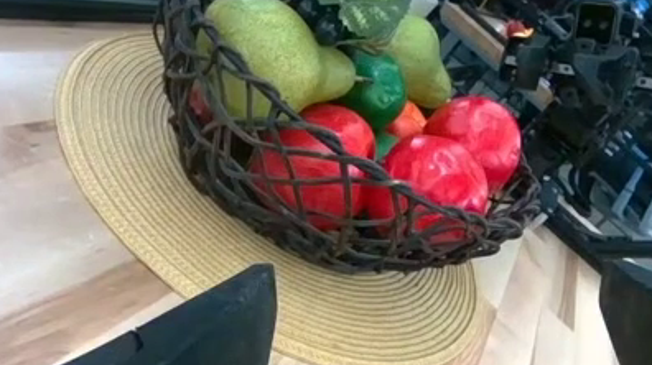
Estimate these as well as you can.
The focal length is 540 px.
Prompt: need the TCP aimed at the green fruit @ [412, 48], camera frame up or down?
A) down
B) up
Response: B

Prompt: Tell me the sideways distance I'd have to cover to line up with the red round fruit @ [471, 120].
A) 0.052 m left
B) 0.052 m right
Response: B

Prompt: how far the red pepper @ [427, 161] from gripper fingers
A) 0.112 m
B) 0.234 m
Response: B

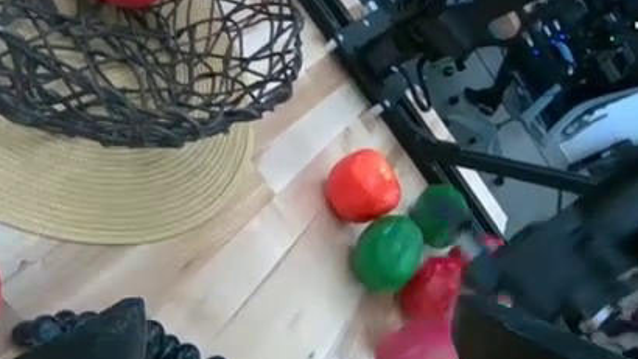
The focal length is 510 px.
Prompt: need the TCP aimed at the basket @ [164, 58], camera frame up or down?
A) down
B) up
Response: B

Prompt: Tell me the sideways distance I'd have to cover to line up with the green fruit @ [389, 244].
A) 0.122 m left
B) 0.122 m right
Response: B

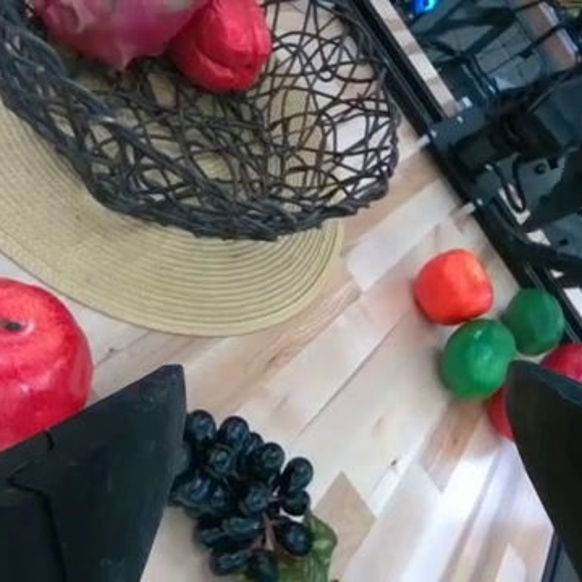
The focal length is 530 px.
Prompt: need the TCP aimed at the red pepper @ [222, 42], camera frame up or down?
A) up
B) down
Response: A

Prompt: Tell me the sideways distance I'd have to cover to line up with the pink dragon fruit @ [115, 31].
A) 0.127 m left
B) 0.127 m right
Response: A

